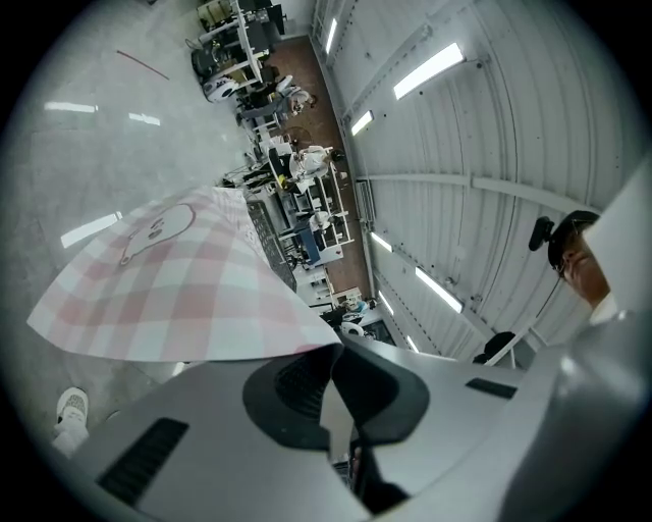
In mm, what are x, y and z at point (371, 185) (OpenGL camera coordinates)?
(1212, 2066, -3928)

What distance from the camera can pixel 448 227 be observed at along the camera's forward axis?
1.952 metres

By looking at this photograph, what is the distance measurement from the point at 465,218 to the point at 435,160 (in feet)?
3.025

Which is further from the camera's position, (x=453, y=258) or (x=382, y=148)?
(x=382, y=148)

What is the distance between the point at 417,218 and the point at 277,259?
276.9 centimetres

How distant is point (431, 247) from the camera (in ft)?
8.135

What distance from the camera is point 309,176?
2.020m

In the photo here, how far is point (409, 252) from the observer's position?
324.7 cm

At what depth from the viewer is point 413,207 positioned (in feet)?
8.690

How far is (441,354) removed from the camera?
8.830 ft

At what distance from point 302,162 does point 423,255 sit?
272.2 centimetres

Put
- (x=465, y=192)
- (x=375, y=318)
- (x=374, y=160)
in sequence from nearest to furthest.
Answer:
(x=465, y=192) → (x=374, y=160) → (x=375, y=318)

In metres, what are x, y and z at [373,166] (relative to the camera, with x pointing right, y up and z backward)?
(1.144, 2.322, -3.414)

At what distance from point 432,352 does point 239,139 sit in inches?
253.24

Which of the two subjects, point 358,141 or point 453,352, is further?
point 358,141

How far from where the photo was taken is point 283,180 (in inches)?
63.28

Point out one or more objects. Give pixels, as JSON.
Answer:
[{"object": "sheet", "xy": [173, 285]}]

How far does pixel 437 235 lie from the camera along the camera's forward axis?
7.346ft
